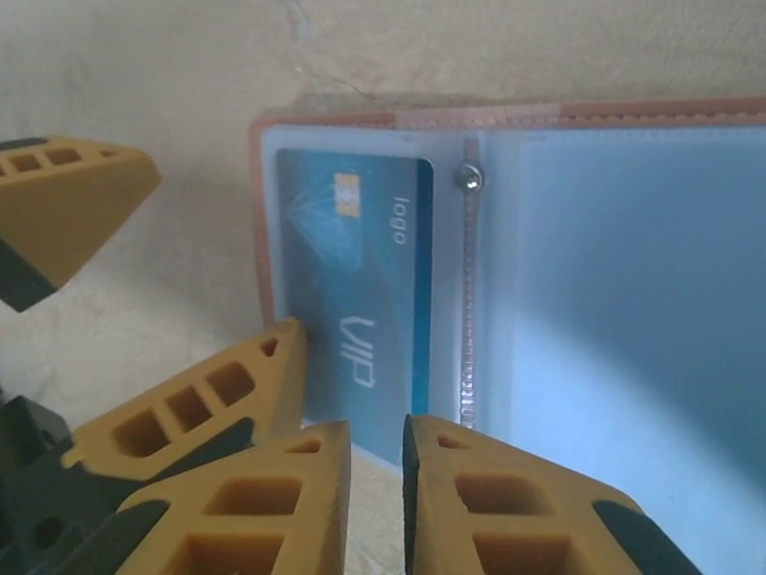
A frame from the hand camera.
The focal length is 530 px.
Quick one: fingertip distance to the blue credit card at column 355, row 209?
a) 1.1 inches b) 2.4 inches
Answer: b
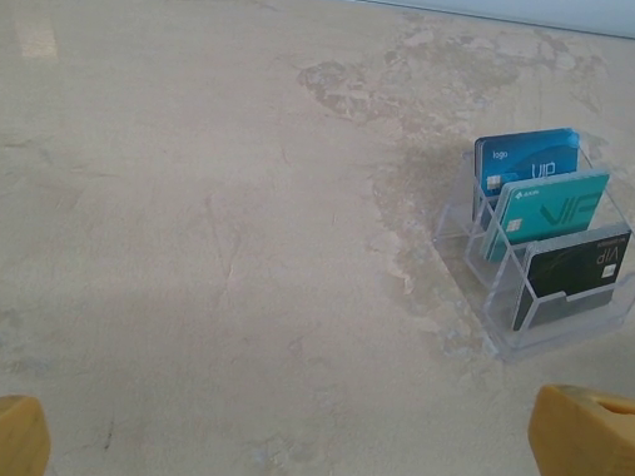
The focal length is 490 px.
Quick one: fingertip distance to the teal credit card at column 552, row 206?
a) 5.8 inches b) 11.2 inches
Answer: b
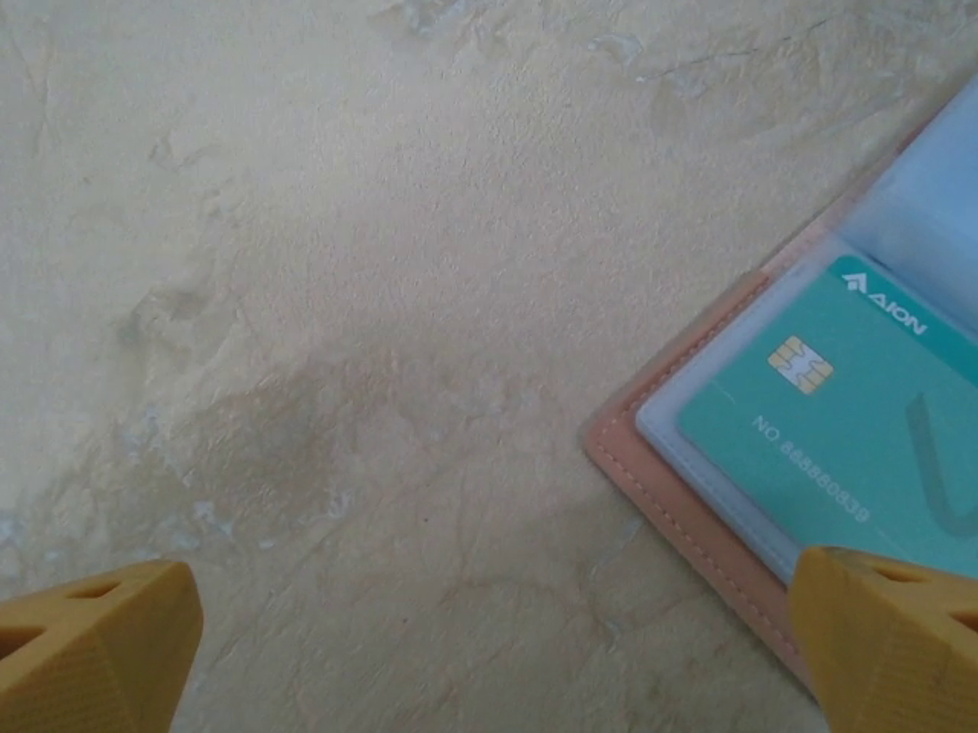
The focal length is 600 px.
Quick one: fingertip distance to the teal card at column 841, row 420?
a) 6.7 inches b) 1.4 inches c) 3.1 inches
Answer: c
